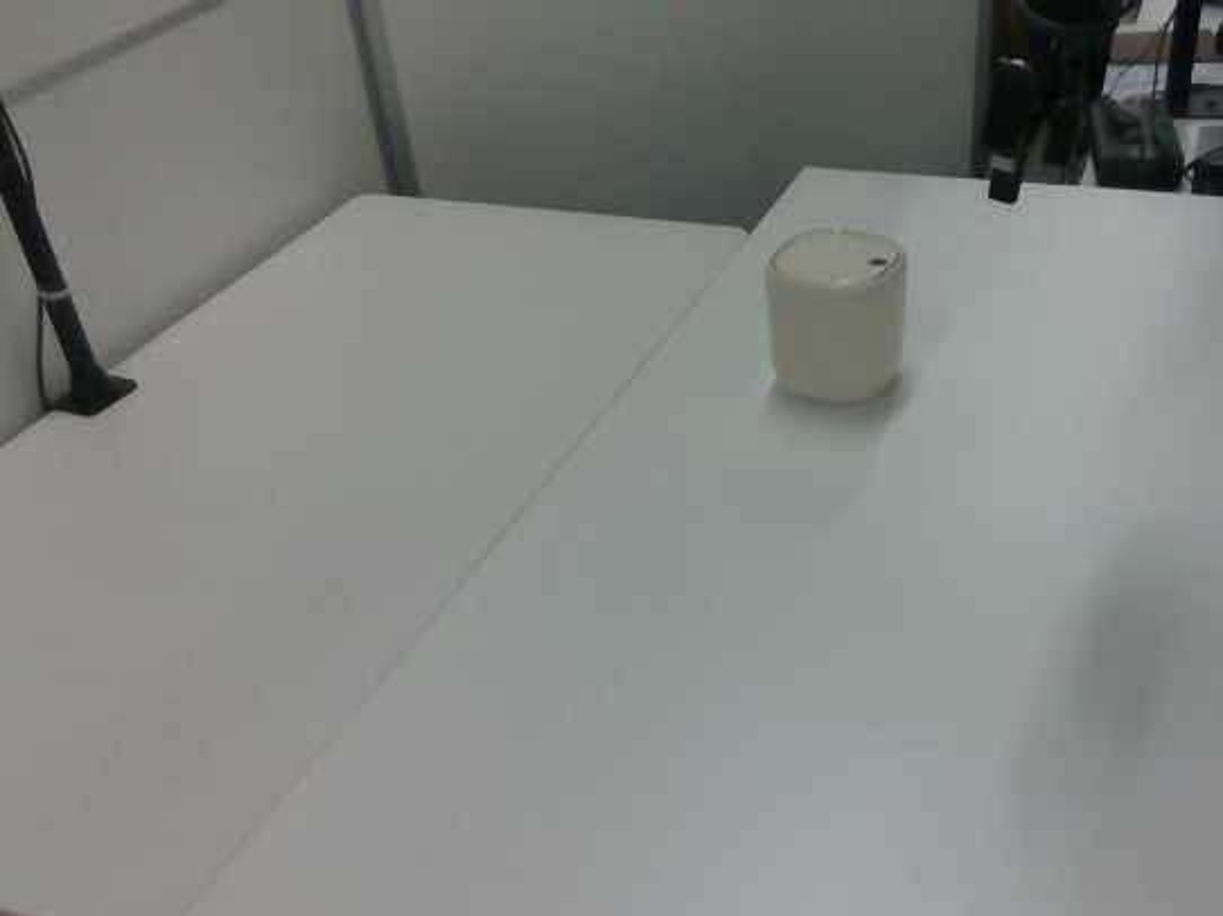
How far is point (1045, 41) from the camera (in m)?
0.930
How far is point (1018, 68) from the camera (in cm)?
92.0
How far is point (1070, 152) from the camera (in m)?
1.043
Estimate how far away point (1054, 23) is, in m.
0.922
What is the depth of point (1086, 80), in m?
0.990
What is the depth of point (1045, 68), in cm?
93.9
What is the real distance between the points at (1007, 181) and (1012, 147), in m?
0.036
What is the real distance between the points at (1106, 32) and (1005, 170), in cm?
11.0
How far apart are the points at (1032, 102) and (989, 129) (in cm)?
4.7
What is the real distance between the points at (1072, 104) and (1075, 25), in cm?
11.2
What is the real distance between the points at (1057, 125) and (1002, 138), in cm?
11.7
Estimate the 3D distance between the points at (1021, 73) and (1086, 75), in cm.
8.7
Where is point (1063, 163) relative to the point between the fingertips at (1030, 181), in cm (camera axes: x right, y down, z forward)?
3.1, -2.0, 2.4
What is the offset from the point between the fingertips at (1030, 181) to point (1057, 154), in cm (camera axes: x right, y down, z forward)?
2.6, -2.7, 2.4
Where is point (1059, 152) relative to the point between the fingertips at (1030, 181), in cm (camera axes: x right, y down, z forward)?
2.7, -2.8, 2.2
